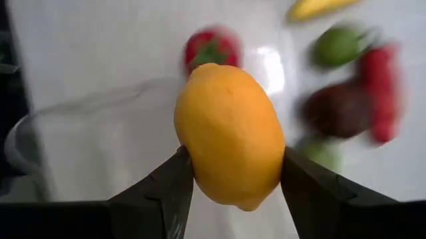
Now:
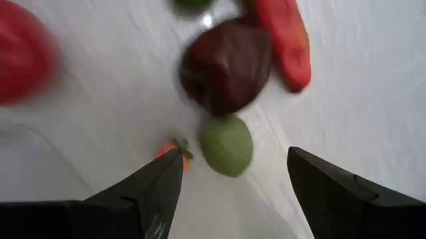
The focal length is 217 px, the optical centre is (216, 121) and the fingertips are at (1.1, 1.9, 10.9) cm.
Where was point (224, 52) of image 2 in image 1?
[342, 109]
